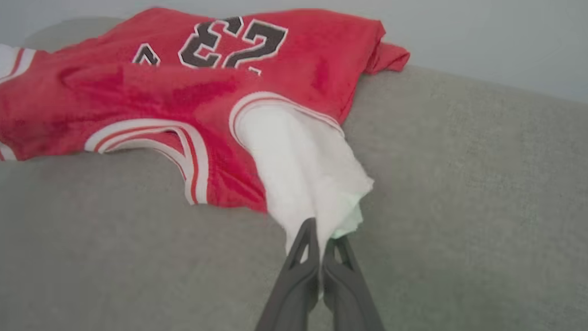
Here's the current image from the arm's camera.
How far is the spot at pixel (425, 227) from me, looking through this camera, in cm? 18.7 cm.
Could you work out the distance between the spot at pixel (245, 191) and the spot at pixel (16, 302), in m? 0.198 m.
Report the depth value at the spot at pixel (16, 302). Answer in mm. 222 mm.
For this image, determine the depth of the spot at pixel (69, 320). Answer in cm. 20.4 cm.
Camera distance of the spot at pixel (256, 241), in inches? 8.0 in.
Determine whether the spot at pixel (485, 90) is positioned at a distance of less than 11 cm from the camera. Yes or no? No.
